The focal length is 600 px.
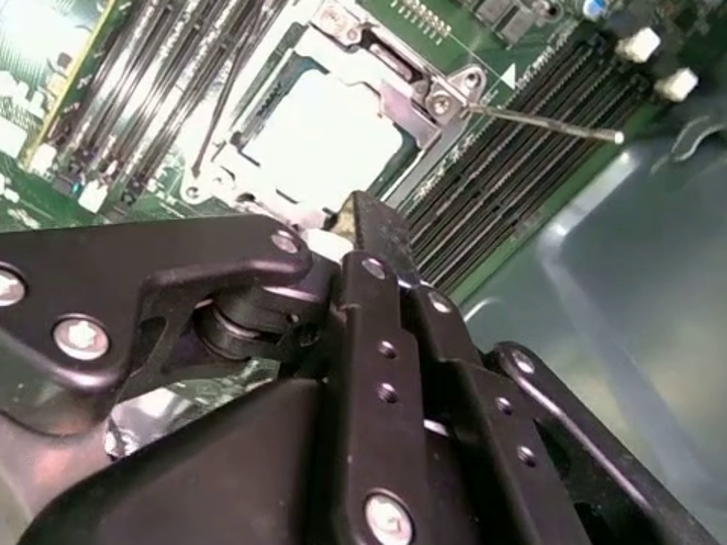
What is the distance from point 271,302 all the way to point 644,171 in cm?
17.1

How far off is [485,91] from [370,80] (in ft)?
0.141

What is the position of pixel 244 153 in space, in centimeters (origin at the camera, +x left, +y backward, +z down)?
(4.3, -21.6, -4.3)

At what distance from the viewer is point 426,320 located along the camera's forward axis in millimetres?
119

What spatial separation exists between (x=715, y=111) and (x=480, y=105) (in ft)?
0.252

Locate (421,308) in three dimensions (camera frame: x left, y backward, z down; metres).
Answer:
(-0.012, -0.122, 0.007)

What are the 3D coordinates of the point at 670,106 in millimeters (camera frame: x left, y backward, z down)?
(-111, -224, -60)

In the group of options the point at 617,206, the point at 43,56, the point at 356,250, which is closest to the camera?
the point at 356,250

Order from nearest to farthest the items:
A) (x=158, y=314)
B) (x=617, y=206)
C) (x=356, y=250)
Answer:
(x=158, y=314) → (x=356, y=250) → (x=617, y=206)

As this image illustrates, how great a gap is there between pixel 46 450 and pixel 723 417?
6.06 inches

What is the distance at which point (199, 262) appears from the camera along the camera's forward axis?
0.094 metres

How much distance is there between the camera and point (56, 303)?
0.234ft

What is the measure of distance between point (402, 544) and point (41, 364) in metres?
0.043

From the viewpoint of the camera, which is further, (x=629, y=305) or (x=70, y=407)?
(x=629, y=305)

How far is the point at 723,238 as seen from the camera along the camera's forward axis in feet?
0.599

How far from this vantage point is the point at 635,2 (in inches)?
7.96

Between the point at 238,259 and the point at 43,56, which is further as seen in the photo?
the point at 43,56

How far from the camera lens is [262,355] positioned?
0.112m

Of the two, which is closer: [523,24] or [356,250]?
[356,250]

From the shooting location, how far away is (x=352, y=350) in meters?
0.090

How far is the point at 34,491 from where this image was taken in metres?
0.062

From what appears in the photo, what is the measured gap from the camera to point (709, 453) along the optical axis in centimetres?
15.2
